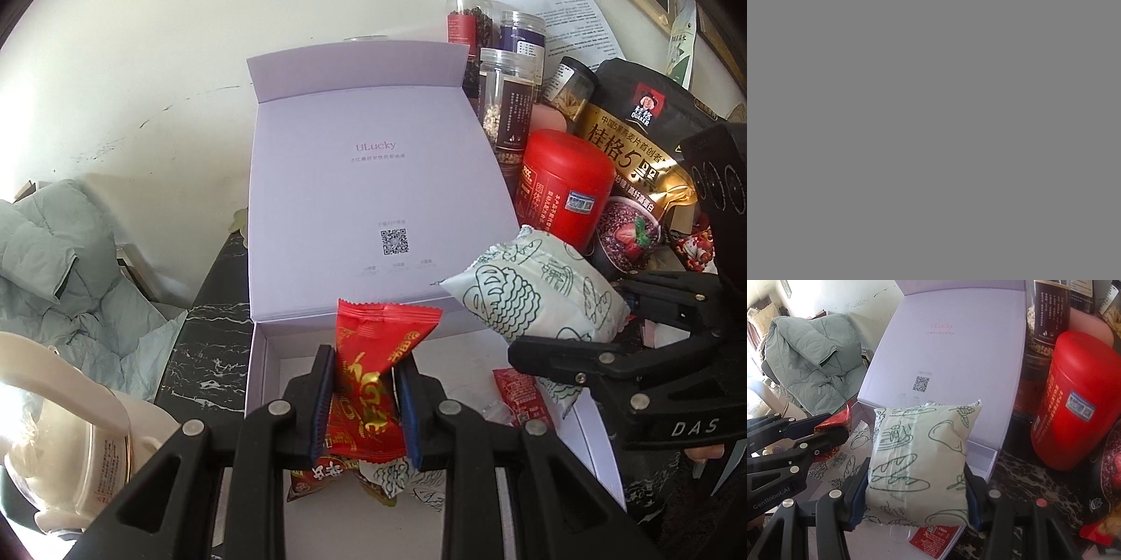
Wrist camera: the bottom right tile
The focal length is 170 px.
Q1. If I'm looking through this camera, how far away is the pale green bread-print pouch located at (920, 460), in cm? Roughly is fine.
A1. The camera is 8 cm from the pale green bread-print pouch located at (920, 460).

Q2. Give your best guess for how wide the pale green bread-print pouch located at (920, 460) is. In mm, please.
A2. My estimate is 52 mm.

